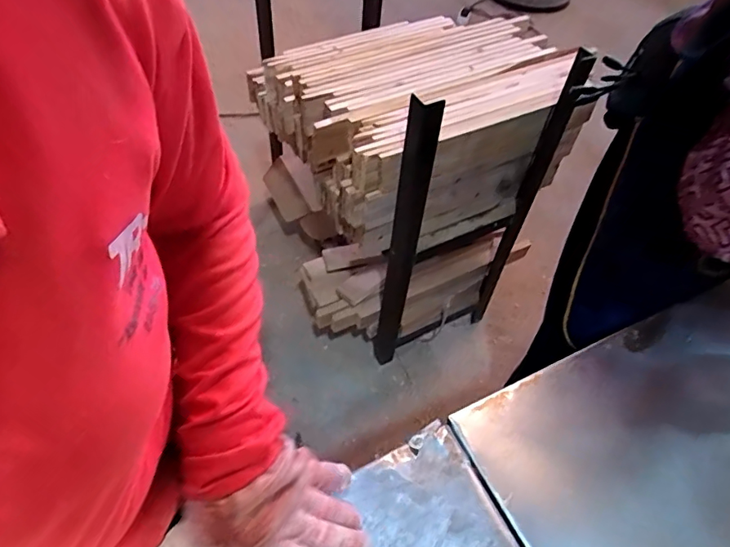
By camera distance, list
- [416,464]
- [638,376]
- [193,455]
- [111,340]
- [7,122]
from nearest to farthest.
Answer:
[7,122]
[111,340]
[193,455]
[416,464]
[638,376]

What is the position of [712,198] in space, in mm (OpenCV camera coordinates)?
(318, -68, 471)

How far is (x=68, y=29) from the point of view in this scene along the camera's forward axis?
18.0 centimetres

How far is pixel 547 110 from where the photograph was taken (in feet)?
2.893

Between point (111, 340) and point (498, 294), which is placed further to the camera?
point (498, 294)

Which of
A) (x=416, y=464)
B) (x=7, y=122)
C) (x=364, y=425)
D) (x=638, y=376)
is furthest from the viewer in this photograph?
(x=364, y=425)

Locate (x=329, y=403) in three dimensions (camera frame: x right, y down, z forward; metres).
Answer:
(-0.088, 0.324, 1.282)

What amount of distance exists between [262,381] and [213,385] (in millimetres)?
43

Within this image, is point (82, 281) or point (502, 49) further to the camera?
point (502, 49)

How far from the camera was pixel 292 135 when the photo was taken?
3.626 feet

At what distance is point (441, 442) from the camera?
506 millimetres

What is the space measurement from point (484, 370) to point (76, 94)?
1.199 m

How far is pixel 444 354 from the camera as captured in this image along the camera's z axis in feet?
4.437

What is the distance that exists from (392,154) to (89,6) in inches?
26.61

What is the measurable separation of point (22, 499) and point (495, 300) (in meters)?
1.382

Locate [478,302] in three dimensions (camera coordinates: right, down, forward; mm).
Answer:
(293, 75, 1335)

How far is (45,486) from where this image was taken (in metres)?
0.183

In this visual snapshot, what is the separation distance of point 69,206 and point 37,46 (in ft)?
0.176

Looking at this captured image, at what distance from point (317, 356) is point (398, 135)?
72.0 cm

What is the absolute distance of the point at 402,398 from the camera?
1.242m

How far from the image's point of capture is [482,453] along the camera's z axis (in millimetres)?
528

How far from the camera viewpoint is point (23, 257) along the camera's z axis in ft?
0.575

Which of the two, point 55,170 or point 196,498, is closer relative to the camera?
point 55,170
